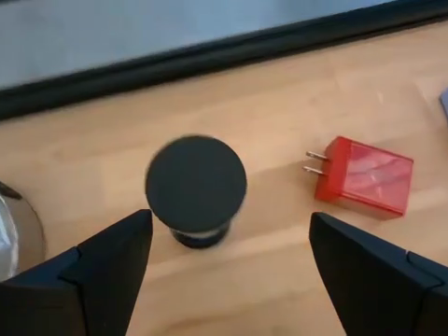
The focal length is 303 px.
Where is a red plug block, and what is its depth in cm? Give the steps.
Location: (364, 174)
Edge pixels: (349, 207), (367, 145)
Size in pixels = √((367 − 349)² + (207 − 145)²) = 65 px
Physical size ≈ 4.7 cm
Distance = focal length × physical size / size in pixels = 303 × 4.7 / 65 = 21.9 cm
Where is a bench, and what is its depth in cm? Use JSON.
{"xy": [292, 103], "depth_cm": 25.8}
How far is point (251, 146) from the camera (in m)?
0.24
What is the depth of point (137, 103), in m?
0.26
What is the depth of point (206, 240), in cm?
21.5
